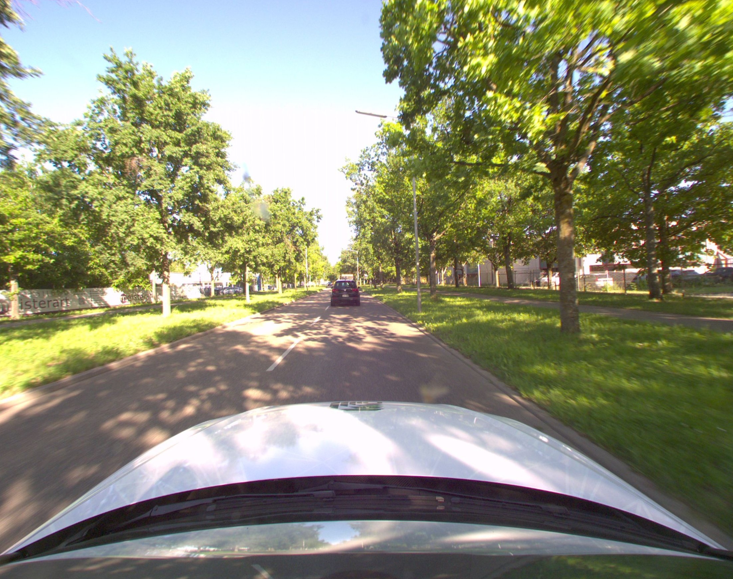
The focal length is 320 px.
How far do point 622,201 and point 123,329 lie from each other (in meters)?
21.3

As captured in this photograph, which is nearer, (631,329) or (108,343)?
(631,329)

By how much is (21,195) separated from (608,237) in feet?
105

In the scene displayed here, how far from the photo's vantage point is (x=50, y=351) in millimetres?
7386

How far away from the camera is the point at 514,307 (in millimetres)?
13447

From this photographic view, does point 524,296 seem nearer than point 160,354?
No

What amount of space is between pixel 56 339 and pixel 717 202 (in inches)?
1186

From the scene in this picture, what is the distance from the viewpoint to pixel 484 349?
6.60 m

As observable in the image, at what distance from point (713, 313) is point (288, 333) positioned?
12260 mm

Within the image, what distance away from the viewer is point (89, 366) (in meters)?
6.03

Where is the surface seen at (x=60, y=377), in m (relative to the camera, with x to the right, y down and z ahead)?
(-5.34, 1.51, 5.42)

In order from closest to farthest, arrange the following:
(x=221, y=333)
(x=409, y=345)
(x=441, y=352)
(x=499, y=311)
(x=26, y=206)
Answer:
(x=441, y=352) < (x=409, y=345) < (x=221, y=333) < (x=499, y=311) < (x=26, y=206)

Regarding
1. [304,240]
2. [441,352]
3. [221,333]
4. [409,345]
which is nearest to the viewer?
[441,352]

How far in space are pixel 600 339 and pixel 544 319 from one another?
286cm

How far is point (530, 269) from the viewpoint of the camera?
176 ft

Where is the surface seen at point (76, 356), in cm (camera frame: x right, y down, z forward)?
(-631, 143, 675)

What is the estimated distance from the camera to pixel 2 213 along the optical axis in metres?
14.8

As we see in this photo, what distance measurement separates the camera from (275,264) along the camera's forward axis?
39.6 meters

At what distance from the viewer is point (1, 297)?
1868 centimetres

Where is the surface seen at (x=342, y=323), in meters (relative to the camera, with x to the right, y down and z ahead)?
(-0.91, 1.22, 11.96)

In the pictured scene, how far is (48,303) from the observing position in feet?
70.7

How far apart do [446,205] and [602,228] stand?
371 inches

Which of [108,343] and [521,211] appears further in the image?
[521,211]
